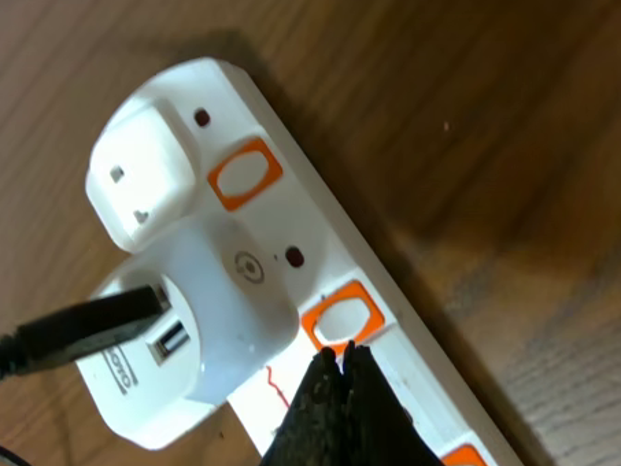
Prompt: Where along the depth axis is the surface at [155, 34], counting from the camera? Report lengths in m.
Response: Close to 0.183 m.

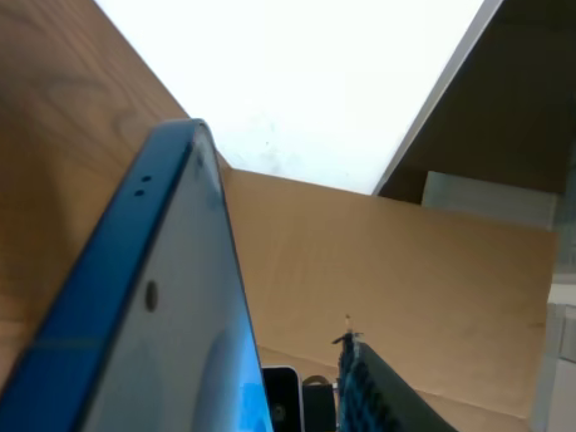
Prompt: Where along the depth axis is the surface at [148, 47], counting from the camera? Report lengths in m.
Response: Close to 0.490 m.

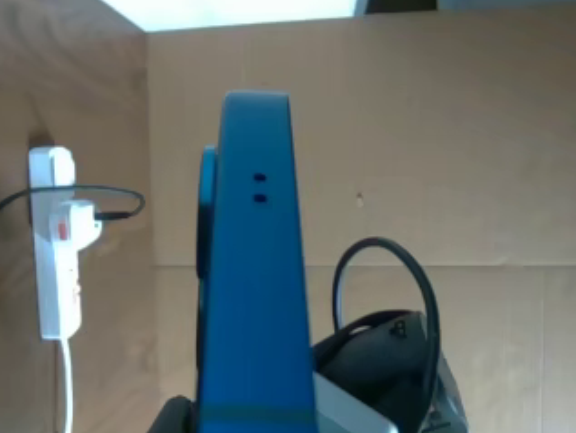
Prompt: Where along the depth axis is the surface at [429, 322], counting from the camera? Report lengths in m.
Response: Close to 0.313 m.

